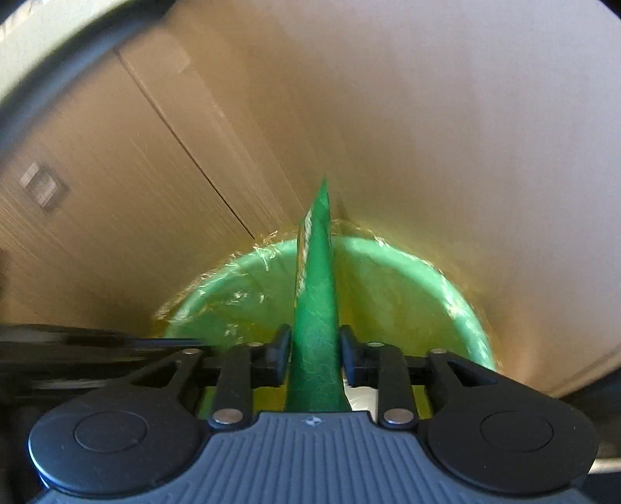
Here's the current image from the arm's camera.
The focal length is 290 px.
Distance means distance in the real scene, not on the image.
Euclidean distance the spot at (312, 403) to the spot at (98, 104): 0.243 metres
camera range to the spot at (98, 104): 0.147 metres
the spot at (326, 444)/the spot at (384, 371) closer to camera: The spot at (326, 444)
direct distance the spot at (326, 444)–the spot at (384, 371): 0.035 metres
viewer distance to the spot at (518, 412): 0.047 metres
